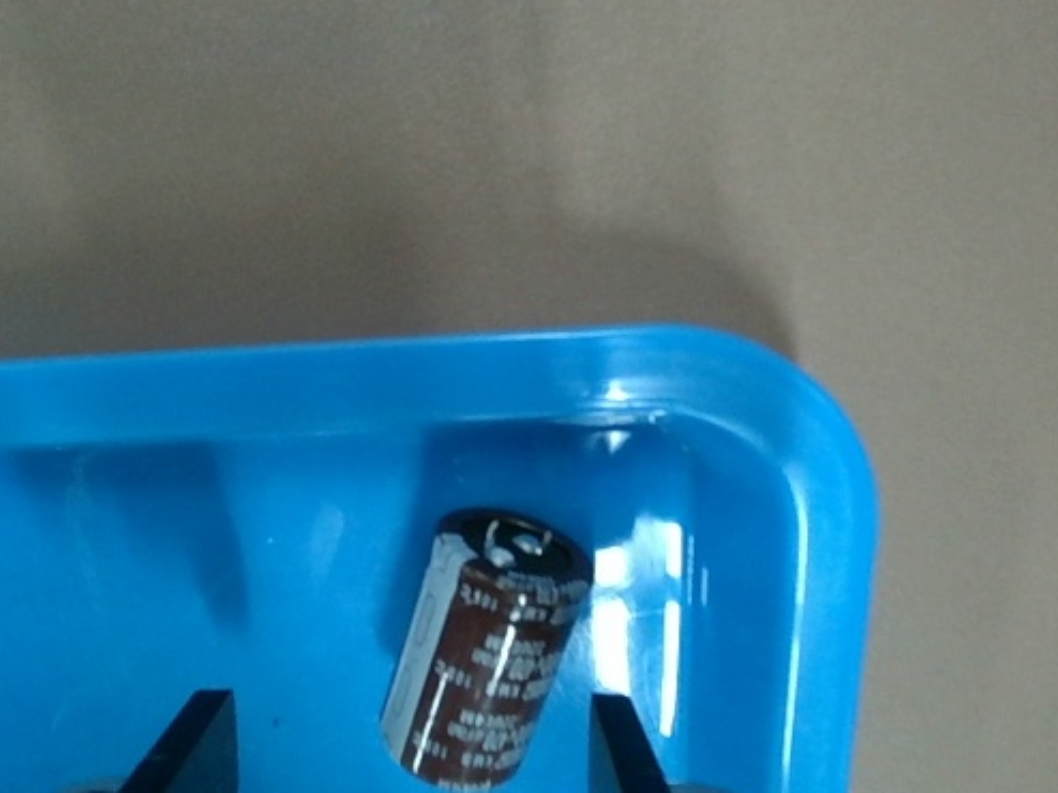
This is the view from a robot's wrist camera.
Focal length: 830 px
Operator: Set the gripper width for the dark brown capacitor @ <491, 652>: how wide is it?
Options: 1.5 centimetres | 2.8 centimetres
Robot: 2.8 centimetres
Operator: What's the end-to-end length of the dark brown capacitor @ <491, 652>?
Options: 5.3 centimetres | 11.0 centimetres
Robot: 5.3 centimetres
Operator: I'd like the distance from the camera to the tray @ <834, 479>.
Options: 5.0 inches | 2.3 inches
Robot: 5.0 inches
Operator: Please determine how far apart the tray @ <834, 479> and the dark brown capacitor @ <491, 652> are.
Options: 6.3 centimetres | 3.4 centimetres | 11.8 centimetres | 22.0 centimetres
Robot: 6.3 centimetres
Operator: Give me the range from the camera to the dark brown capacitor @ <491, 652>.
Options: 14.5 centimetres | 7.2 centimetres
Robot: 14.5 centimetres
